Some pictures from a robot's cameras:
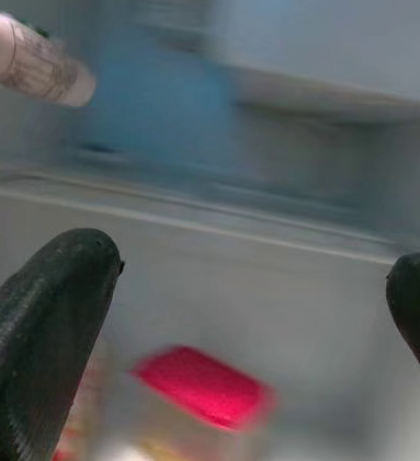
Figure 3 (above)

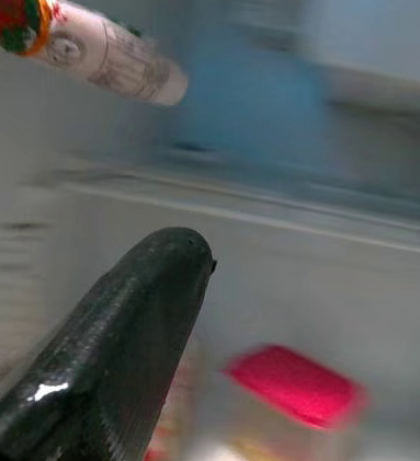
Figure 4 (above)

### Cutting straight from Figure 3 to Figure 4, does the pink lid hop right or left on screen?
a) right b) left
a)

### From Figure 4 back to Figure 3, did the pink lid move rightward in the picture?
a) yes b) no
b)

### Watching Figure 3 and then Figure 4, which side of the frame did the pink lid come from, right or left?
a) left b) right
a)

